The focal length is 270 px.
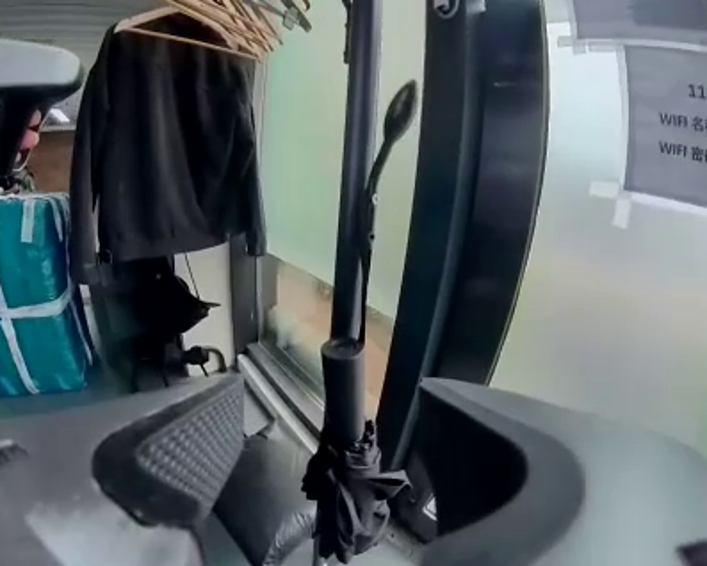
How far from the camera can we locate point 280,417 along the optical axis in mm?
952

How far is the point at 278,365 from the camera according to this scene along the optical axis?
3.908ft

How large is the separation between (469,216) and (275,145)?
0.763 m

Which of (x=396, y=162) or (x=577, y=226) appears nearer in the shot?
(x=577, y=226)

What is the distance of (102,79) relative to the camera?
14.26 inches

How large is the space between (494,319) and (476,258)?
0.103m

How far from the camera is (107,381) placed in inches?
38.05

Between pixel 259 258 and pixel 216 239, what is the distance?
1.260 ft

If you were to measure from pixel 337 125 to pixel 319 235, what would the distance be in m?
0.315

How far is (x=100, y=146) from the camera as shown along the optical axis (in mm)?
419

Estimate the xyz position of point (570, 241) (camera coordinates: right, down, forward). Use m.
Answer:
(0.312, -0.049, 0.330)

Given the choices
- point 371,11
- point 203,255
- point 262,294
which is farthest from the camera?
point 262,294

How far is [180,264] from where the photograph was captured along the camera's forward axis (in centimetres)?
94.6

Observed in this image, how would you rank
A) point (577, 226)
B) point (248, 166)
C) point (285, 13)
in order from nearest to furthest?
point (577, 226)
point (285, 13)
point (248, 166)

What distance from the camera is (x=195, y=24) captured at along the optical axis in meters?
0.450

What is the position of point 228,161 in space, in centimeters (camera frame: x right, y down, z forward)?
(-37.0, -35.6, 69.5)

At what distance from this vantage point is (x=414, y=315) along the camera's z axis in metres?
0.470

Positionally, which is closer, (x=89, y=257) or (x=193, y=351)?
(x=89, y=257)

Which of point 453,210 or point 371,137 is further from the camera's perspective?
point 453,210

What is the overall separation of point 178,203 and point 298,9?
22.11 inches

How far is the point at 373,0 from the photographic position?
0.135m

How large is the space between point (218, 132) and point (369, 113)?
2.228 ft

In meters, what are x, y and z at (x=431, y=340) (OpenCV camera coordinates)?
(0.136, 0.102, 0.467)
